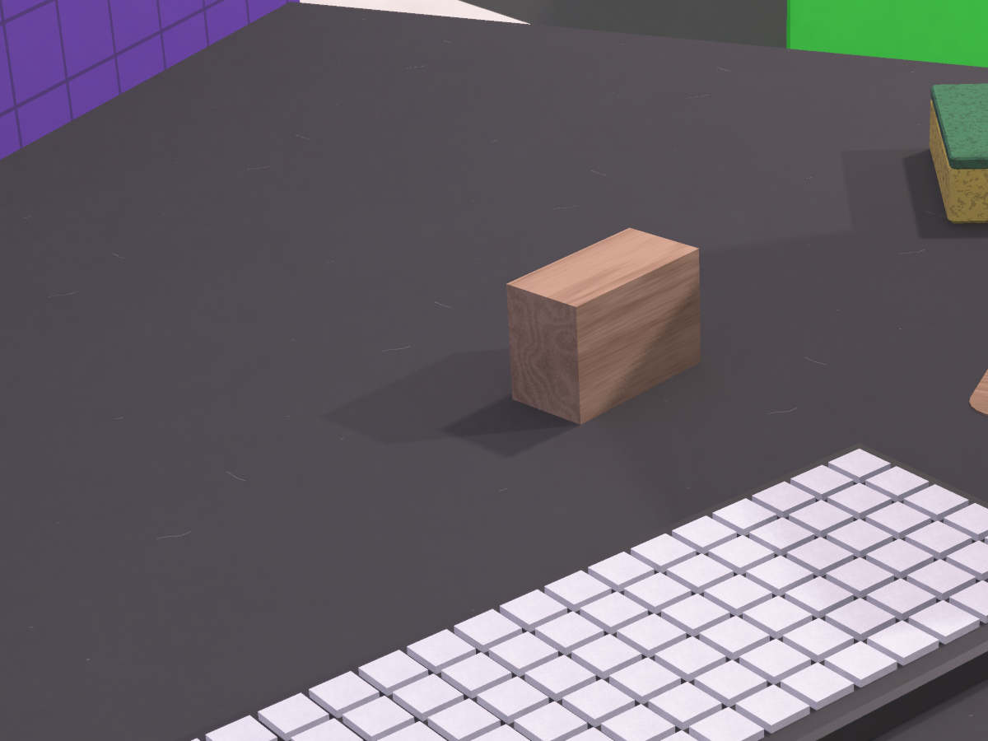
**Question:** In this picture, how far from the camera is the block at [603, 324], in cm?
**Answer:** 93.5

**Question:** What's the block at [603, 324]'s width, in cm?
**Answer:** 8.7

